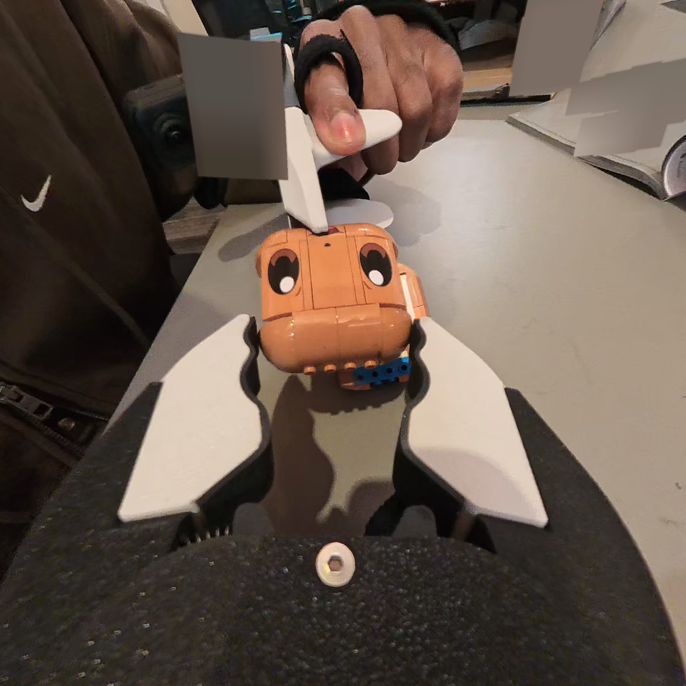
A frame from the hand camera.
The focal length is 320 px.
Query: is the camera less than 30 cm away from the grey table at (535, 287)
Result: Yes
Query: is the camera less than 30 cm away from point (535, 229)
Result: Yes
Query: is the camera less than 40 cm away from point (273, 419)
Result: Yes
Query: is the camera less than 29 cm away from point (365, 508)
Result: Yes
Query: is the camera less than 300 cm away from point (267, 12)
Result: Yes
